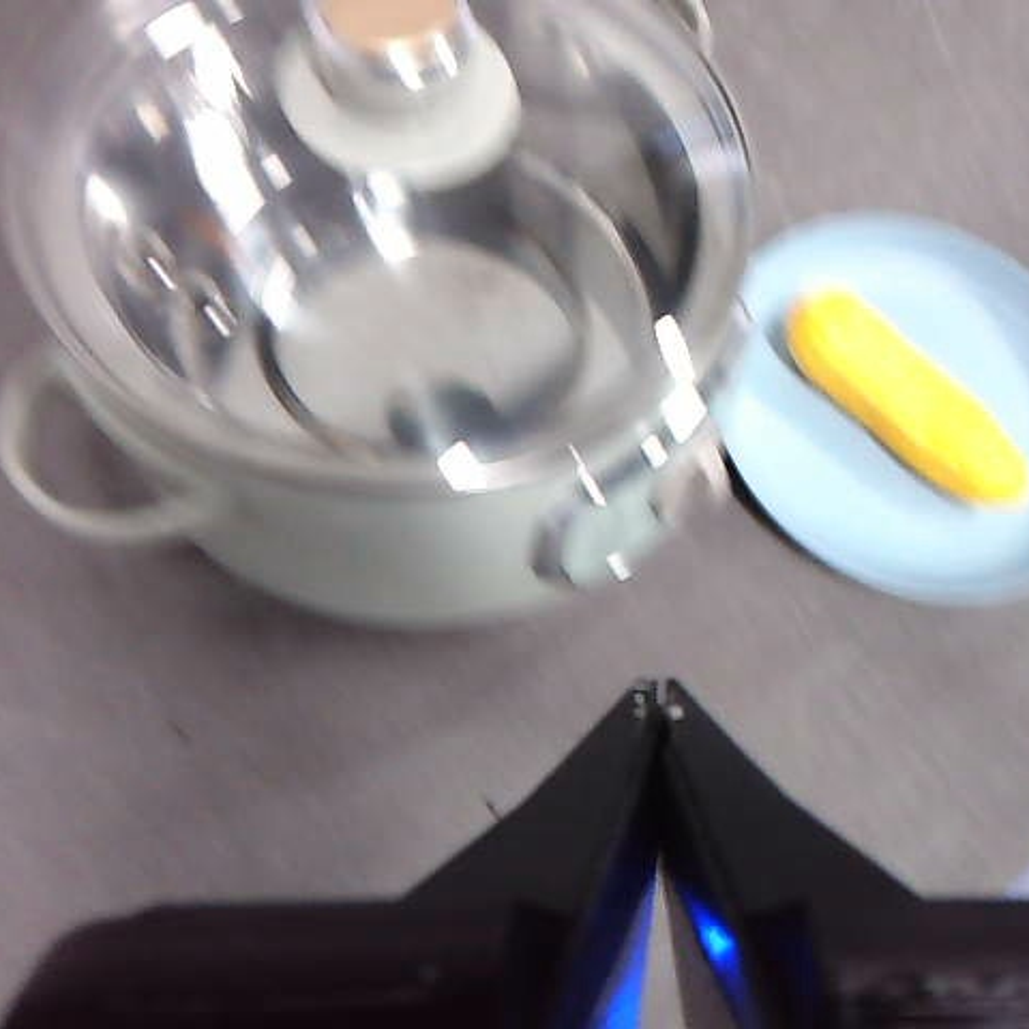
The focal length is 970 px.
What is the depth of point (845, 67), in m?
0.573
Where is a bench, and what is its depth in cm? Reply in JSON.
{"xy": [213, 751], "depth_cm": 38.1}
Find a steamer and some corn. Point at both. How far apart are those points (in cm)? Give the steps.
Steamer: pixel (363, 515), depth ≈ 29.7 cm
Corn: pixel (907, 395), depth ≈ 45.4 cm
Difference in the image plane ≈ 21.4 cm
Depth difference = 45.4 − 29.7 = 15.7 cm
Distance = √(difference in the image plane² + depth difference²) = √(21.4² + 15.7²) = 26.5 cm
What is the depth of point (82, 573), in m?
0.404
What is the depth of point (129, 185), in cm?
33.4
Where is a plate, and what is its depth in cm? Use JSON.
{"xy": [1027, 537], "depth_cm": 45.6}
